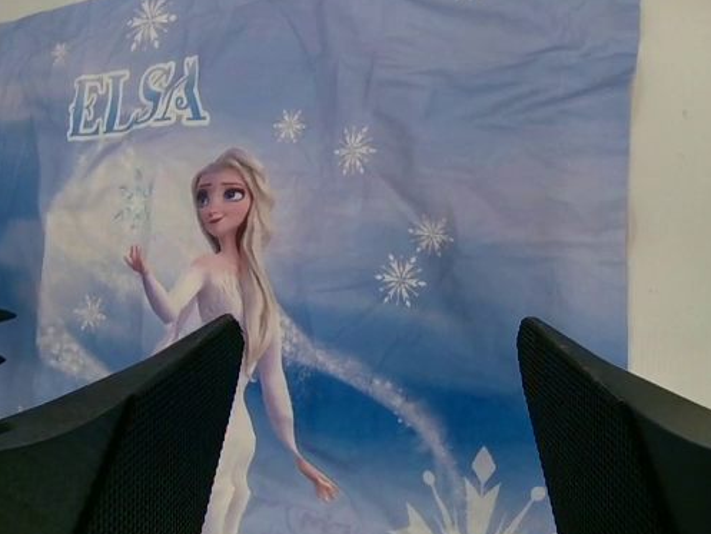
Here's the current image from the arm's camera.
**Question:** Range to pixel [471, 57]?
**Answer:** About 43.8 centimetres.

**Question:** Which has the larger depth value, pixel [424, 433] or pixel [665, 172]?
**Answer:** Pixel [424, 433].

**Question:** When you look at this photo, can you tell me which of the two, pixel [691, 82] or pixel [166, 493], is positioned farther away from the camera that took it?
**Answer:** Pixel [691, 82].

